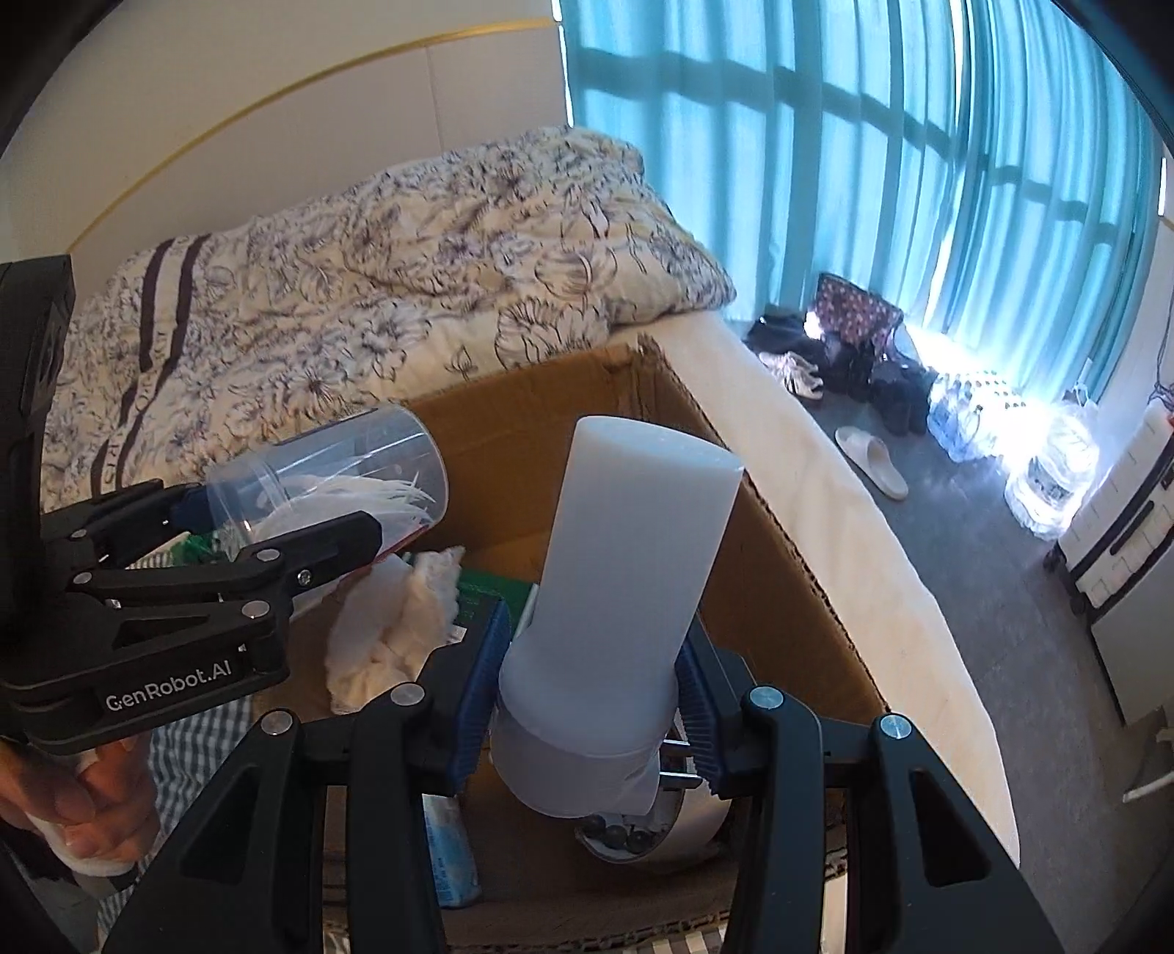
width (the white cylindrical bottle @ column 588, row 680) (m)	0.033
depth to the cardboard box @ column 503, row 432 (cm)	27.8
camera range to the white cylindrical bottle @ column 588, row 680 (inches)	3.5
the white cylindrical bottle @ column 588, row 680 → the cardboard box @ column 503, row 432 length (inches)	8.3
